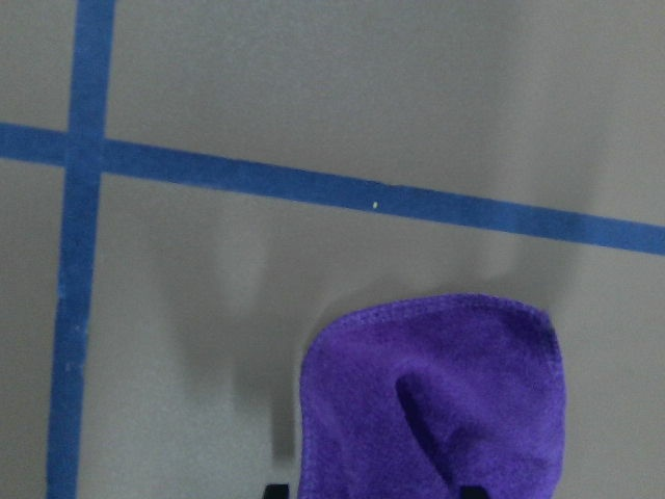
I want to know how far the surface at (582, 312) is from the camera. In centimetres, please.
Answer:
Close to 17 cm.
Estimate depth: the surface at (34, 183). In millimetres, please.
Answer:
Depth: 139 mm.
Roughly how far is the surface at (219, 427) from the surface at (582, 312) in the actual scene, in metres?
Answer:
About 0.13 m, straight-line.
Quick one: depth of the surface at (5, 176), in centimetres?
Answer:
The surface at (5, 176) sits about 14 cm away.
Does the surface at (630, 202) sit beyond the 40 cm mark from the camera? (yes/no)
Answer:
no
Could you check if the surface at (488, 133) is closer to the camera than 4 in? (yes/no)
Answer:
no
